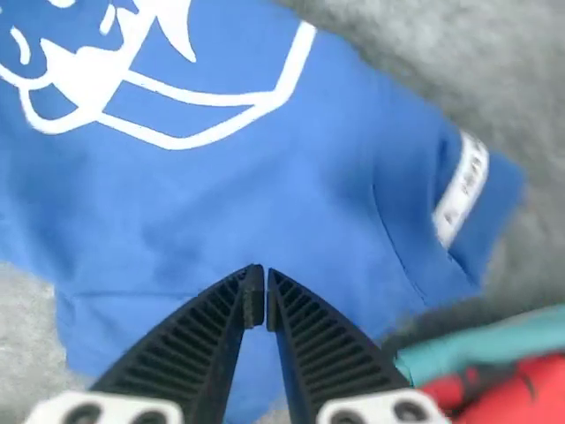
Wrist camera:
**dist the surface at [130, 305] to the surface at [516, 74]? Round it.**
7 in.

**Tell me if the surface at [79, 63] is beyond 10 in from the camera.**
No.

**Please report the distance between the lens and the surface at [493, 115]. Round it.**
6 in.

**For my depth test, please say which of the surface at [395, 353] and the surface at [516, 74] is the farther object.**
The surface at [395, 353].

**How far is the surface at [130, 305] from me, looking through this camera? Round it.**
7 in.

